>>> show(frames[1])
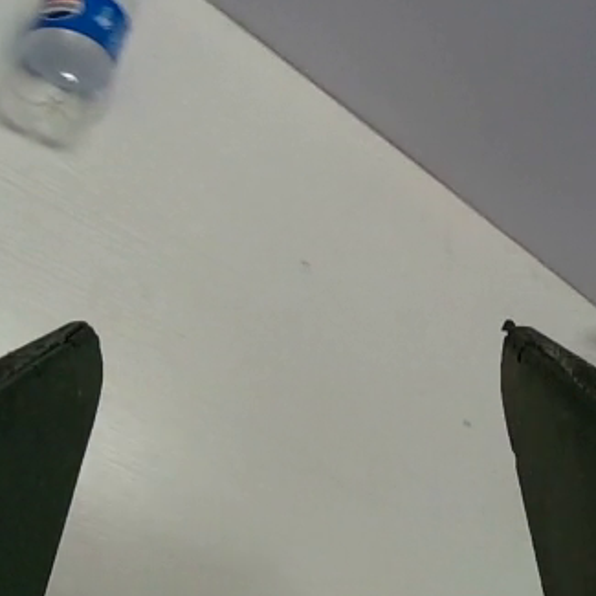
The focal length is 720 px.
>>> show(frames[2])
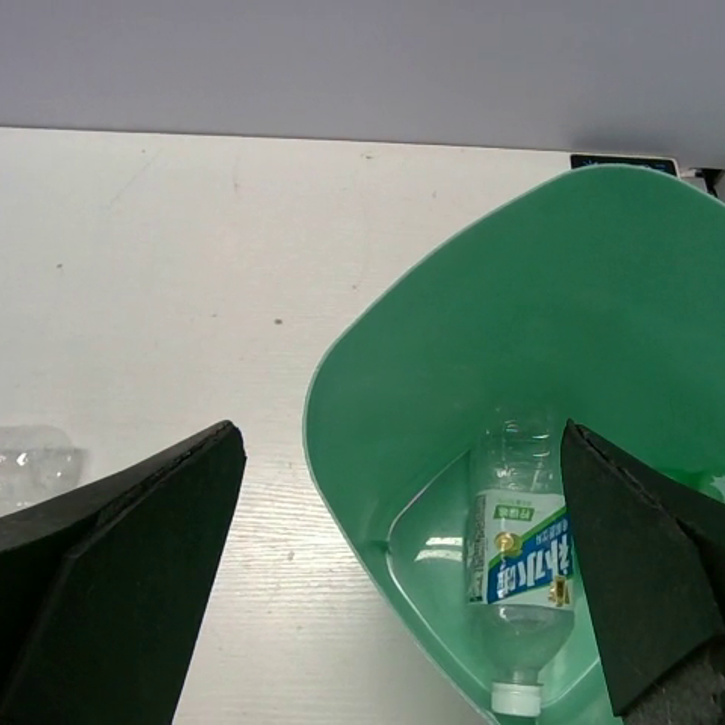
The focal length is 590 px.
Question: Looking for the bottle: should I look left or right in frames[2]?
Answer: right

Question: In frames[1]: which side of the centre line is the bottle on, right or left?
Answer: left

